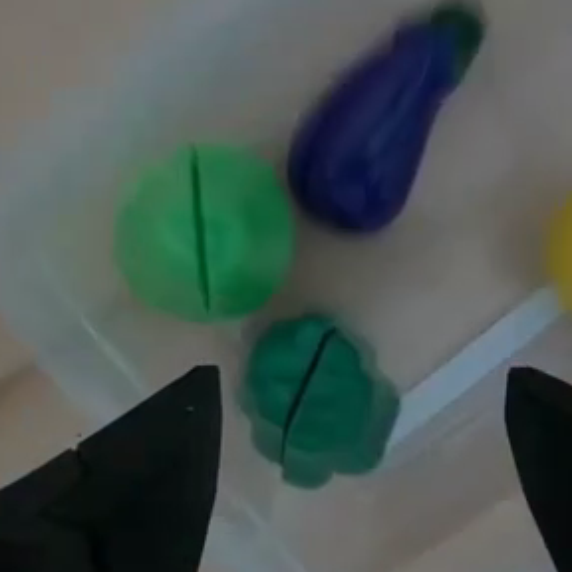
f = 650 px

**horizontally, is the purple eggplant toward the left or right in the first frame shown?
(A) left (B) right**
(B)

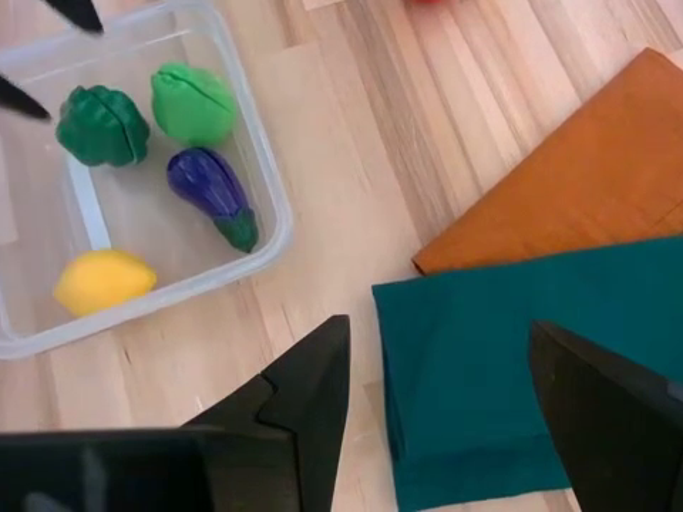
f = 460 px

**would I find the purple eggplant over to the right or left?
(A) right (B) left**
(B)

